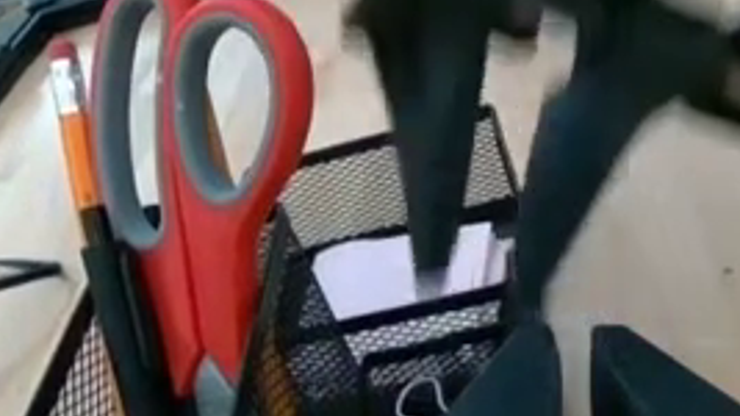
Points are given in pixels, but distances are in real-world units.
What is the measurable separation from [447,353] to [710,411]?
8.28 inches

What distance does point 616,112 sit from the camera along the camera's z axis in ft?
0.714

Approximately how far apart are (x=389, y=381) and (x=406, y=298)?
0.126 feet

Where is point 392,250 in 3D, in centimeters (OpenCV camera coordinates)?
(0.9, 1.6, 33.7)

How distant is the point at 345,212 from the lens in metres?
0.403

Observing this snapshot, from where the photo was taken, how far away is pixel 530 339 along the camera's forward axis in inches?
3.89

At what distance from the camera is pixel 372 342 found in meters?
0.301

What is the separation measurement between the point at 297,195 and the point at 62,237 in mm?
132

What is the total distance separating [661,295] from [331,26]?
1.085 ft

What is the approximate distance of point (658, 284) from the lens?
0.991 ft

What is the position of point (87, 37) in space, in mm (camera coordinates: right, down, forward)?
(-211, -130, 712)

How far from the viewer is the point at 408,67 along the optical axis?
22.2cm

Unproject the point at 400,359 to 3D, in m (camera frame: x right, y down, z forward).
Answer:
(0.011, 0.048, 0.288)

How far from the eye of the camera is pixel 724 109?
0.262 metres

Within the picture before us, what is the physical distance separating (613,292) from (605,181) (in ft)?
0.325

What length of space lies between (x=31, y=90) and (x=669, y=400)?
2.094 feet

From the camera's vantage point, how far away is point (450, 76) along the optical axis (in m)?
0.213

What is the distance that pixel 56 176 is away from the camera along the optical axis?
53.3cm
